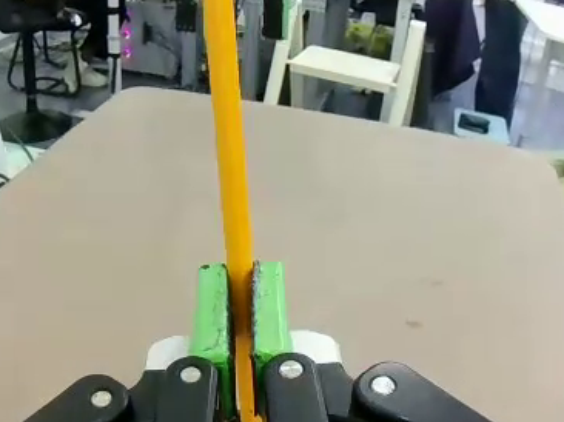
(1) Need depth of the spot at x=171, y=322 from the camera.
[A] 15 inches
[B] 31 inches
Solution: [A]
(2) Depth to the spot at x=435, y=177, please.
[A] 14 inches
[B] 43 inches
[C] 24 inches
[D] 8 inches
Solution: [C]
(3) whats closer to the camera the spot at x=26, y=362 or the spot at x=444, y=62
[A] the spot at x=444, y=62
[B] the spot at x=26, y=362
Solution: [B]
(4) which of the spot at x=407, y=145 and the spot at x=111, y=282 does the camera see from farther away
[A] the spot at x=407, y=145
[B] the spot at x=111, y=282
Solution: [A]
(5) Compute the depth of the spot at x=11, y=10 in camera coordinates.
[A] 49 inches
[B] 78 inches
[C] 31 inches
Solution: [B]
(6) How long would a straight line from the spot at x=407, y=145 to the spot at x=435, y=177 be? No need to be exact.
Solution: 3 inches
